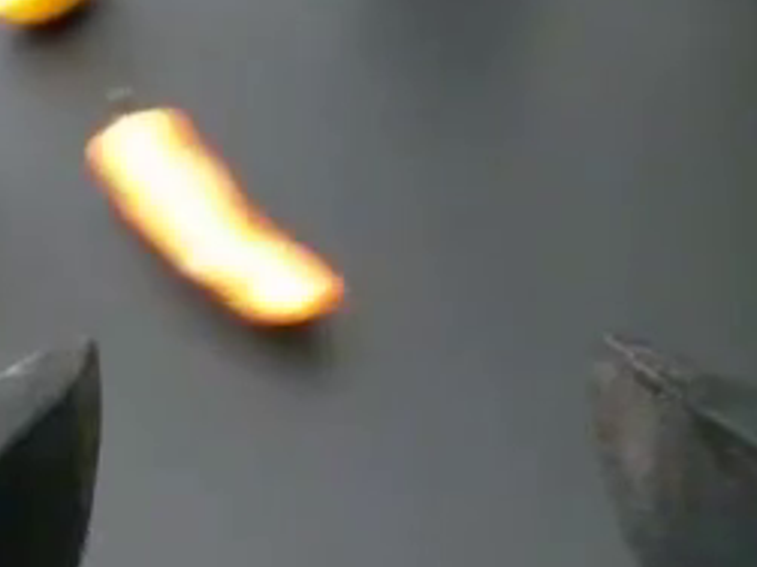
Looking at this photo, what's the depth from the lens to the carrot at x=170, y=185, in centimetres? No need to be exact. 37 cm
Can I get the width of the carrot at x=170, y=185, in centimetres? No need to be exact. 4 cm
